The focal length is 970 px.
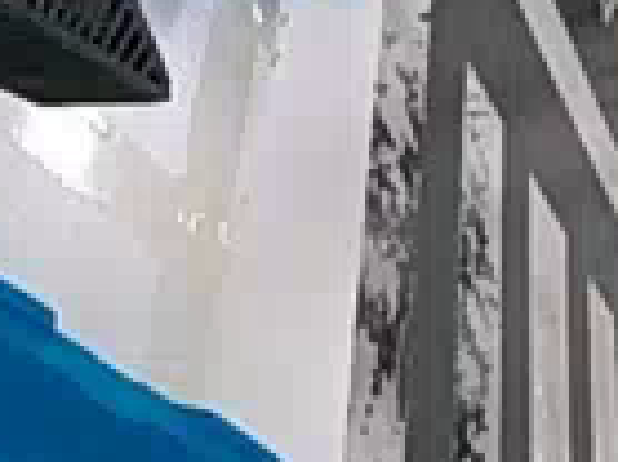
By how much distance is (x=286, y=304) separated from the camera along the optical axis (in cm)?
63.8

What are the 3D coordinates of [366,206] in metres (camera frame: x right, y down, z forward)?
(0.163, -0.062, 2.606)

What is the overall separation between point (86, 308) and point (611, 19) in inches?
268.25

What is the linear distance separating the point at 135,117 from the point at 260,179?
115 millimetres

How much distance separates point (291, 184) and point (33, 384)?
0.327 m

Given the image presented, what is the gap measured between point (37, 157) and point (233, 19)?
0.211 metres

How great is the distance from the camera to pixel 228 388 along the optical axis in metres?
0.565

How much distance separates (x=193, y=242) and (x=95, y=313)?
0.093 m

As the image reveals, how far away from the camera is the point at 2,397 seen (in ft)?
1.236

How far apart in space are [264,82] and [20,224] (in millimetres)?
251

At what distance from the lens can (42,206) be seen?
475 mm

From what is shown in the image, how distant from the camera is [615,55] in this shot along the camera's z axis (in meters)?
6.571

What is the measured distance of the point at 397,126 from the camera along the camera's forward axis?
2894 millimetres

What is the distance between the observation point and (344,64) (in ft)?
2.575

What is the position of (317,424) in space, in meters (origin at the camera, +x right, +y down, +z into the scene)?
(0.007, 0.129, 0.644)

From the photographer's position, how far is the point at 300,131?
70.0cm

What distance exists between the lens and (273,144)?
663 mm

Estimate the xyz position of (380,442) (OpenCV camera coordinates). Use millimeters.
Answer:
(181, 530, 2402)
